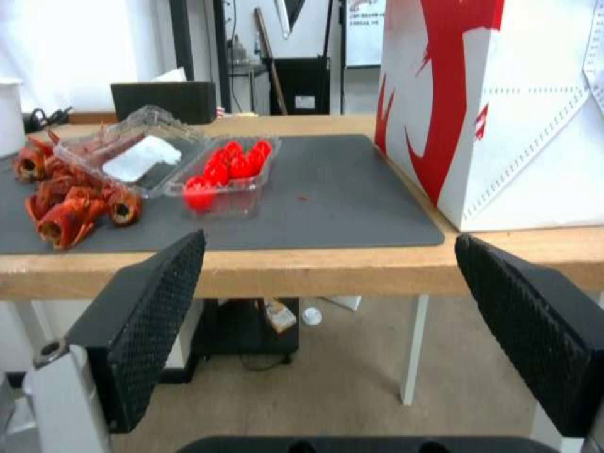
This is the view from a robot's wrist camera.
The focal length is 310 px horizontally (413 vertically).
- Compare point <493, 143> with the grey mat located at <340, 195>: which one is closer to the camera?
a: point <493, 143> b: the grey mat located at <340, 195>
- a
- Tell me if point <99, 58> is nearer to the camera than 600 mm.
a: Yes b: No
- b
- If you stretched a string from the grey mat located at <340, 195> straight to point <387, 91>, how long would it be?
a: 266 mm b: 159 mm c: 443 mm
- b
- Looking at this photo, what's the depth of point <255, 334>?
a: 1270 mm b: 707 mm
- a
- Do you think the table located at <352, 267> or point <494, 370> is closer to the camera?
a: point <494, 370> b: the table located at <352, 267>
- b
